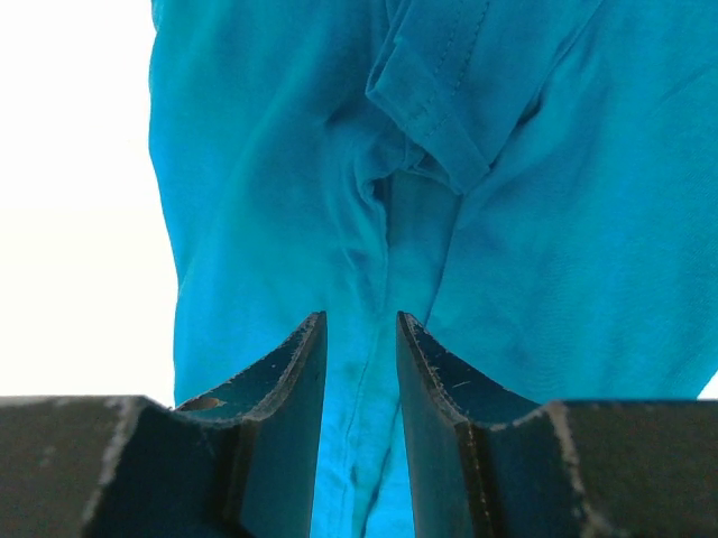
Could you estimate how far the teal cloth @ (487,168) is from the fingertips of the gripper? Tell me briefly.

The teal cloth is 6.2 cm away.

